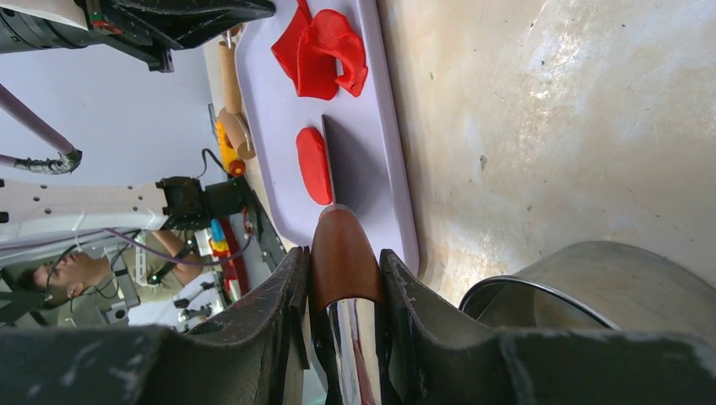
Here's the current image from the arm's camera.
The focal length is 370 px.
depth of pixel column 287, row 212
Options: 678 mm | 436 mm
436 mm
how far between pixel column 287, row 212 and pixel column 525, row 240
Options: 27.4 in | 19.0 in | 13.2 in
13.2 in
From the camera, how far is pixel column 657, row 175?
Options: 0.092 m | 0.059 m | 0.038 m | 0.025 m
0.092 m
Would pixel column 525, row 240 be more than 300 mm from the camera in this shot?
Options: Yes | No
No
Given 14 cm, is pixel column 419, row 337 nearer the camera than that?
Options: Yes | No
Yes
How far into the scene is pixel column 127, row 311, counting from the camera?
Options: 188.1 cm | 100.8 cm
100.8 cm
